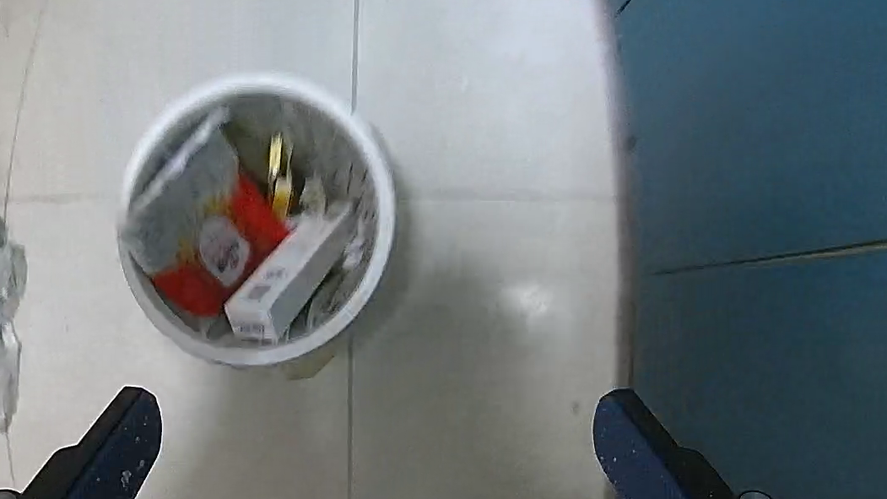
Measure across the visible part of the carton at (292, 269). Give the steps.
Actual span ≈ 5.8 cm
Opposite edges: (272, 252), (317, 290)
Span in pixels = √((317 - 272)² + (290 - 252)²) = 59 px
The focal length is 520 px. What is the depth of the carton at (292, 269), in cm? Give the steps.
Depth = focal length · actual span / span in pixels = 520 · 5.8 / 59 = 51.1 cm
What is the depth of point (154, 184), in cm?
45.2
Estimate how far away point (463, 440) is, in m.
0.648
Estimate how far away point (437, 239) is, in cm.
67.3
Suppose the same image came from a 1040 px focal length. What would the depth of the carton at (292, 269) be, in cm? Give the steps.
Depth = focal length · actual span / span in pixels = 1040 · 5.8 / 59 = 102.2 cm
